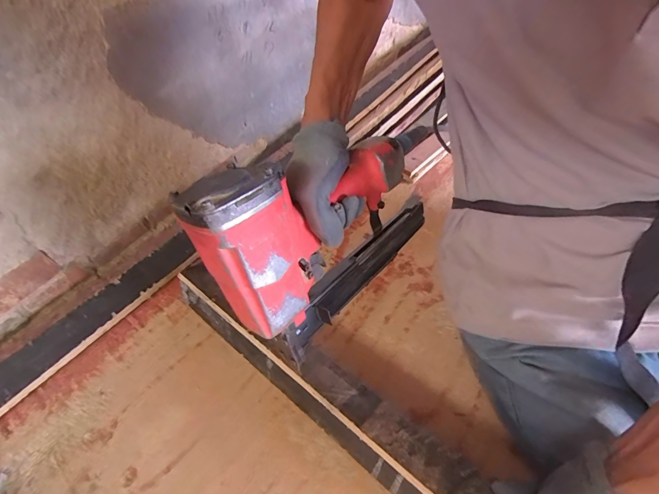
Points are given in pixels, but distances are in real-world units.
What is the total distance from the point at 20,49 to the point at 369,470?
2.189ft

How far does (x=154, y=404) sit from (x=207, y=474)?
0.388ft

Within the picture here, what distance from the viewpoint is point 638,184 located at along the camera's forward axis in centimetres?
27.2

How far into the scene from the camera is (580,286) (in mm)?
327

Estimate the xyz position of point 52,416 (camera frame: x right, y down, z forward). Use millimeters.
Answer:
(-371, 226, 451)

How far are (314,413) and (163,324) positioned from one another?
27.1 cm

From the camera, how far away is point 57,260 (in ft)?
1.854

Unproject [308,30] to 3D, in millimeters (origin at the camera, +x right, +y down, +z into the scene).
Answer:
(-54, -533, 812)

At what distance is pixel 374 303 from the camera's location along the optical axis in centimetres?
53.7

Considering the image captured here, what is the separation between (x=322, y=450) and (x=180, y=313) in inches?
11.45

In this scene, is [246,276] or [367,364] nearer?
[246,276]

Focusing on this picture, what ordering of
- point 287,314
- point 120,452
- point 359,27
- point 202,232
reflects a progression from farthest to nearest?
point 120,452, point 359,27, point 287,314, point 202,232

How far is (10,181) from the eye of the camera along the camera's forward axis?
1.534 ft

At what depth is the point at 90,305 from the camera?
1.766ft

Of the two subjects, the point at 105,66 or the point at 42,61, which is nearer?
the point at 42,61

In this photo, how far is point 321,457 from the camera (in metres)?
0.402

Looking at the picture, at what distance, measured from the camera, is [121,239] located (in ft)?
2.139

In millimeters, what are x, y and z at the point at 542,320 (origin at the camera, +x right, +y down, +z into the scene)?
(225, 77, 374)

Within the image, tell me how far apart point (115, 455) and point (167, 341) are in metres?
0.145

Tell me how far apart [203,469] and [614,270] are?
471 mm

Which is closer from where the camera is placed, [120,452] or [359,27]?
[359,27]

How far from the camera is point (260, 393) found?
0.455 meters

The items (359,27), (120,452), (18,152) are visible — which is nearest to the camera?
(359,27)
